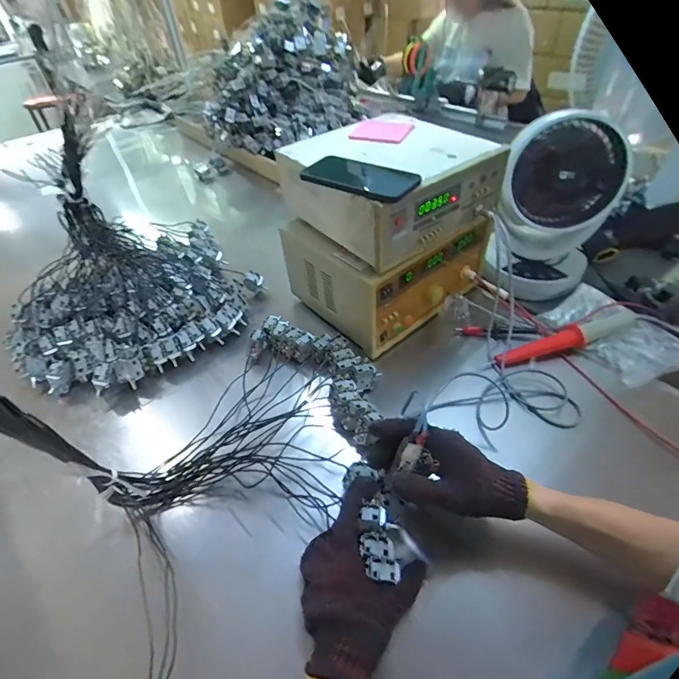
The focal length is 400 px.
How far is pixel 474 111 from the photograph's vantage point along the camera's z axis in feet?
4.947

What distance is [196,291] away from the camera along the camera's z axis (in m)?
0.814

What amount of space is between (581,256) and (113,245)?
0.984 meters

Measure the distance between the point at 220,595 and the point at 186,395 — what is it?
330 millimetres

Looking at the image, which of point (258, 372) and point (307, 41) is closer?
point (258, 372)

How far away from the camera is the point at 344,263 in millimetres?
630

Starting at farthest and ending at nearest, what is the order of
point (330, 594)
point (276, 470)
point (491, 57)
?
point (491, 57), point (276, 470), point (330, 594)

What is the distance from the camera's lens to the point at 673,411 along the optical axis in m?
0.592

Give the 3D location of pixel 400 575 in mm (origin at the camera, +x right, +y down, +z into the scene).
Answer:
(67, 256, 429)

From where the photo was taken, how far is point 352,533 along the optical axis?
0.448 meters

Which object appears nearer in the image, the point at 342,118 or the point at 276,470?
the point at 276,470

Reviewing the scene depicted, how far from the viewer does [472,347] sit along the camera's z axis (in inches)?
28.87

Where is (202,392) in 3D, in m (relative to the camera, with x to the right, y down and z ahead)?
(-0.247, 0.095, 0.711)

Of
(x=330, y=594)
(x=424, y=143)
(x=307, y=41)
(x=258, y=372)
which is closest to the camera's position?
(x=330, y=594)

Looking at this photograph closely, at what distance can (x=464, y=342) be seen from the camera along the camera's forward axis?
741mm

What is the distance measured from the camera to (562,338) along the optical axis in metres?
0.690

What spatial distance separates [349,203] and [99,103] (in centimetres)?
175.0

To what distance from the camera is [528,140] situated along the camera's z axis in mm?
743

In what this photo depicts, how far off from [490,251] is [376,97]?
46.08 inches

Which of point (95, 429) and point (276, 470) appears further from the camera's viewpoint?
point (95, 429)

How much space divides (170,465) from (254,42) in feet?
4.022

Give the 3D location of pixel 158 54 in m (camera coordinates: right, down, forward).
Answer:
(-0.866, -1.365, 1.897)

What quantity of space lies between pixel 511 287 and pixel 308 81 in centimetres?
100.3
